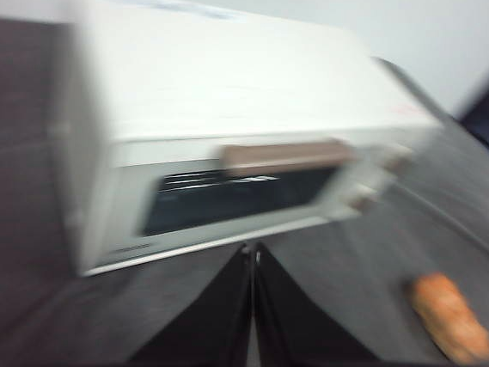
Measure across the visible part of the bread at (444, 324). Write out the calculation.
Real span ≈ 6.4 cm
Edge pixels: (429, 335), (470, 306)
Apparent span = √((470 − 429)² + (335 − 306)²) = 50 px
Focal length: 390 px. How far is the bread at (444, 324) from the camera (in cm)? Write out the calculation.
Distance from the camera = focal length × real span ÷ apparent span = 390 × 6.4 ÷ 50 = 49.9 cm
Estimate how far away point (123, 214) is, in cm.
32.3
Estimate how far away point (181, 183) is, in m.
0.327
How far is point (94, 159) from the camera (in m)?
0.290
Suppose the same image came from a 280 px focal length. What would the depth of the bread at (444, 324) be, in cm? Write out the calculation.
Distance from the camera = focal length × real span ÷ apparent span = 280 × 6.4 ÷ 50 = 35.8 cm
